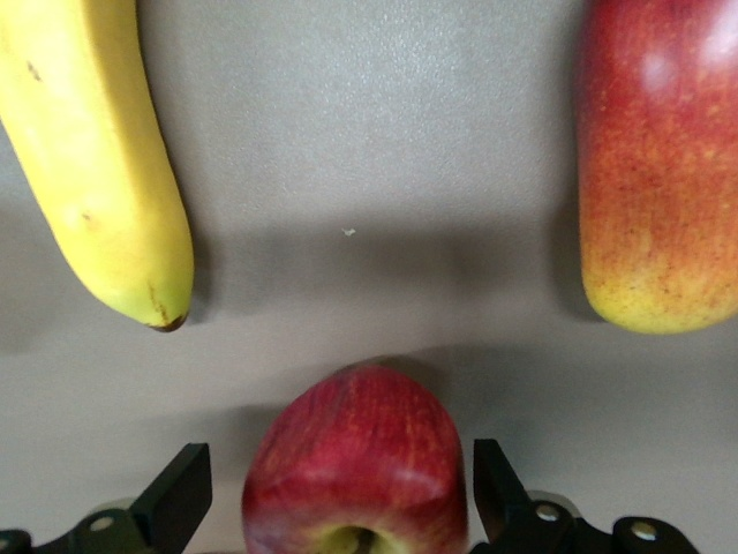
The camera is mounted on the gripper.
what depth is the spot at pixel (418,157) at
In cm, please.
Approximately 14.8 centimeters
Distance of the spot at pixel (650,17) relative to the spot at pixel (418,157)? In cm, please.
Approximately 7.1 centimeters
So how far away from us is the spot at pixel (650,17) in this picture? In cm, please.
Approximately 9.5 centimeters
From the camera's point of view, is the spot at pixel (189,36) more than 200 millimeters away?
No
